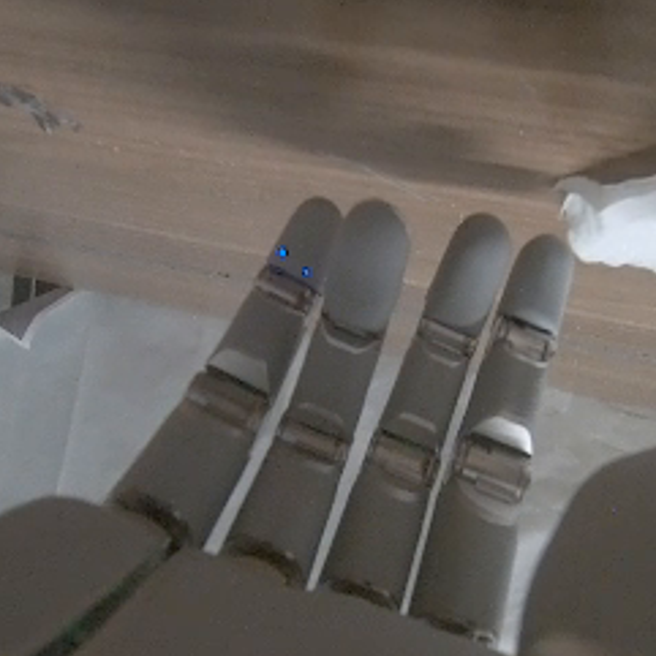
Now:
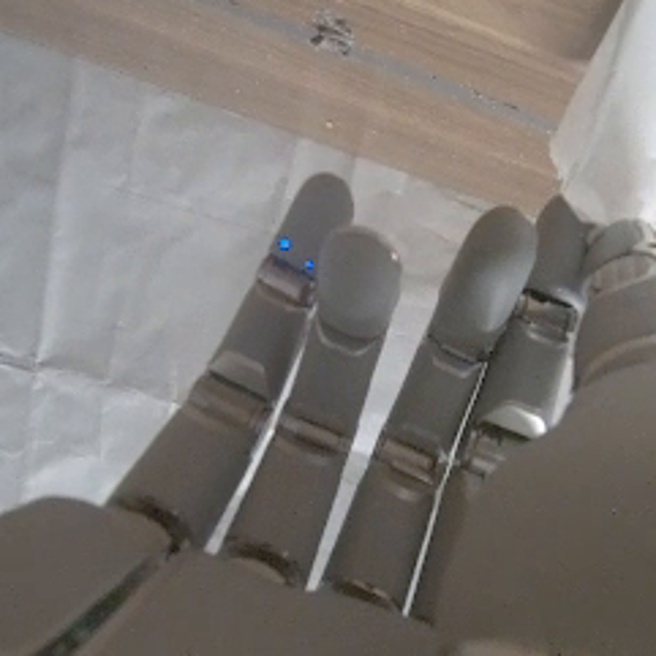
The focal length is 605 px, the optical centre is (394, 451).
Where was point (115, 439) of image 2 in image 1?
hidden
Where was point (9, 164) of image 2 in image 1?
hidden
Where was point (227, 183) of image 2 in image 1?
hidden
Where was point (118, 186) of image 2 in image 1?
hidden
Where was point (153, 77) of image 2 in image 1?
hidden
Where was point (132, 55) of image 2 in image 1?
hidden
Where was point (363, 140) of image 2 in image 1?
hidden
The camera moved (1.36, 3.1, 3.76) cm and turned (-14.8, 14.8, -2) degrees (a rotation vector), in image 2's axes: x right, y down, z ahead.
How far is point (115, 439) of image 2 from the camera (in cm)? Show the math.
Match in image 1: hidden, so can't triangulate
Depth by eye: about 58.9 cm
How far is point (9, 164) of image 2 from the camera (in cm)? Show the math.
Match in image 1: hidden, so can't triangulate
Depth by eye: about 53.5 cm
